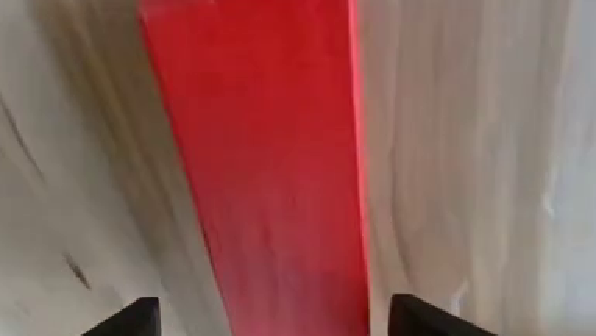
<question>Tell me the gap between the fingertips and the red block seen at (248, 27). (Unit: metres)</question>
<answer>0.062</answer>
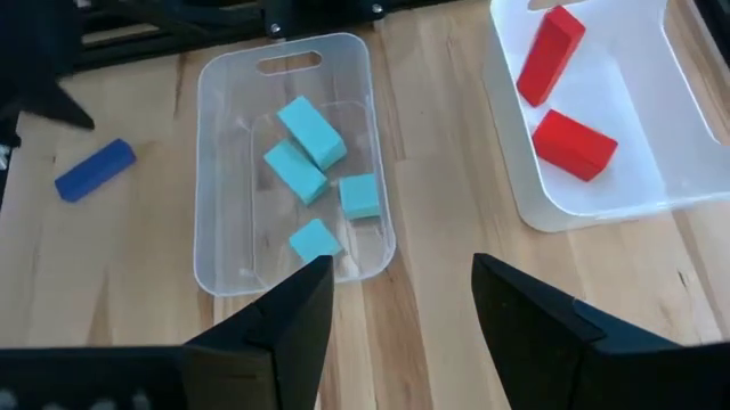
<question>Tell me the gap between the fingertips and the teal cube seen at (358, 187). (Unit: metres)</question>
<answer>0.201</answer>
